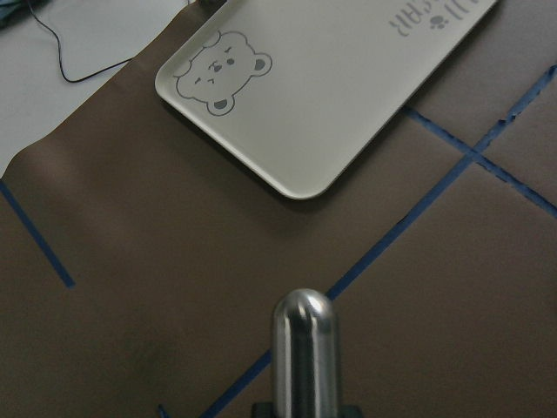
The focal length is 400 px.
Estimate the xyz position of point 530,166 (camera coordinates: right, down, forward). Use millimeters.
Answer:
(231, -41, 371)

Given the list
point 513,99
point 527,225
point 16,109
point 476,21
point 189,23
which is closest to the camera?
point 527,225

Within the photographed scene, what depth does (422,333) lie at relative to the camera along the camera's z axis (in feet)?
1.168

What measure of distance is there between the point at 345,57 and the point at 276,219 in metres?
0.191

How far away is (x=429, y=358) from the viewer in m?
0.350

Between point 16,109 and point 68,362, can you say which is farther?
point 16,109

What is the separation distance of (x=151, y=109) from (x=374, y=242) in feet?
0.957

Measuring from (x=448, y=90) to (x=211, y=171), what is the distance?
0.256 m

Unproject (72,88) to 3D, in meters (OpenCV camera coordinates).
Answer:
(-0.277, -0.165, 0.543)

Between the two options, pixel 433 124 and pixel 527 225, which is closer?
pixel 527 225

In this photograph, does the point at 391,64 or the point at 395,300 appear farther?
the point at 391,64

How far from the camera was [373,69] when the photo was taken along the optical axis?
0.424 m

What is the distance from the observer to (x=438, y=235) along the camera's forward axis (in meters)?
0.372

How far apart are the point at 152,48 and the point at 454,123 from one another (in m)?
0.357

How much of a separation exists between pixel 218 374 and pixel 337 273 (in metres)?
0.146

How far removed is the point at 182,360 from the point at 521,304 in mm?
311

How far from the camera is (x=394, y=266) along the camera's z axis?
0.374 metres

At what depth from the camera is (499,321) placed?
346 mm

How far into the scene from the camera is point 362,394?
1.160 feet

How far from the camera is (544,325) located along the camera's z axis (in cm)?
33.9

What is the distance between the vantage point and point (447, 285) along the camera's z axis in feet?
1.184

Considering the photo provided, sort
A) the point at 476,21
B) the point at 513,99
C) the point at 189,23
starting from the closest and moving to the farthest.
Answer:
the point at 513,99 → the point at 476,21 → the point at 189,23

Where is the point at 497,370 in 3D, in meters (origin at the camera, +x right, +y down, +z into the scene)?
(0.183, 0.133, 0.338)
